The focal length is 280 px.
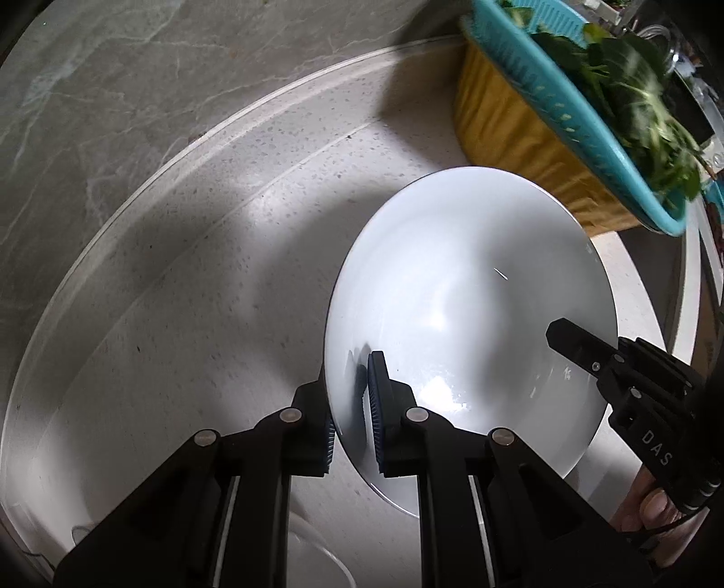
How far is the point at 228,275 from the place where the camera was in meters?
0.207

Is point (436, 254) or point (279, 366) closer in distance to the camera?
point (436, 254)

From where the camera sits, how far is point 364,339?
130 mm

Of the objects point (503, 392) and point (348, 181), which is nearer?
point (503, 392)

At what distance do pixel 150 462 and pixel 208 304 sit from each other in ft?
0.534

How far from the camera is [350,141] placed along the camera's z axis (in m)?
0.239

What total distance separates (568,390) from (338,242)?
202mm

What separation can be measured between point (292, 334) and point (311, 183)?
12.8cm

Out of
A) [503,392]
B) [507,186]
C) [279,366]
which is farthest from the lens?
[279,366]

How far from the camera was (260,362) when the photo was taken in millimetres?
197

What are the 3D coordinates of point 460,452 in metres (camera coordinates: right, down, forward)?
(0.027, 0.042, 0.062)

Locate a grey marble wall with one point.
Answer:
[136, 91]

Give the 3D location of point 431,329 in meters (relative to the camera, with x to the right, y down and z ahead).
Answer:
(0.043, 0.021, 0.156)

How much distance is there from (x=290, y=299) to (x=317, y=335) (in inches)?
1.36

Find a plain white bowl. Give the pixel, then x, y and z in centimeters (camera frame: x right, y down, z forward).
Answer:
(471,290), at (7.0, -0.1, 16.0)

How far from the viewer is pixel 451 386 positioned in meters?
0.157

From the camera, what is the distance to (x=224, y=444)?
65mm

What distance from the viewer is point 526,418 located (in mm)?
142

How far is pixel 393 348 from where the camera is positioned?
0.145 m
